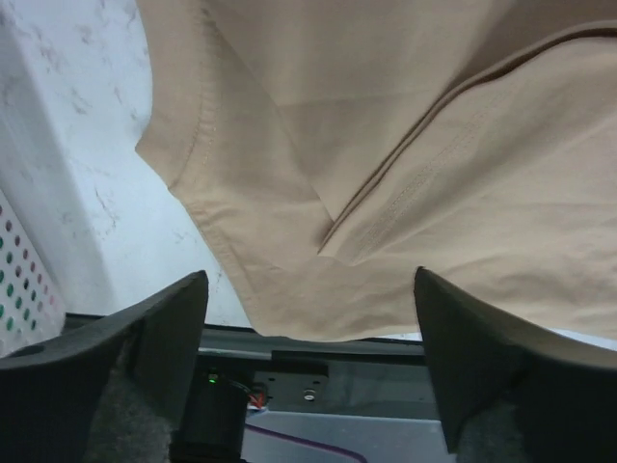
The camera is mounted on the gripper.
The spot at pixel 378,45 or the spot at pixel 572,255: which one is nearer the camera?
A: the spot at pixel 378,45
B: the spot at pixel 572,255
A
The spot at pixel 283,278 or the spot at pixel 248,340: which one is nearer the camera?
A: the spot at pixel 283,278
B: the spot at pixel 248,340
A
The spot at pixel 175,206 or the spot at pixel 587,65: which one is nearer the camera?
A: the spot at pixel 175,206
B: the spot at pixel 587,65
B
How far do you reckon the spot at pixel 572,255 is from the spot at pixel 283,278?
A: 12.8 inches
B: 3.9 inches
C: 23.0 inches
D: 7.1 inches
D
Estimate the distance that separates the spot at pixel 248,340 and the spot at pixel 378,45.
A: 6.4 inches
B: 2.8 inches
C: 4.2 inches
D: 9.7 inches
D
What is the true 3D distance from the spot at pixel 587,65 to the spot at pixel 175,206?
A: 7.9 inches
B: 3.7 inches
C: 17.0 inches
A
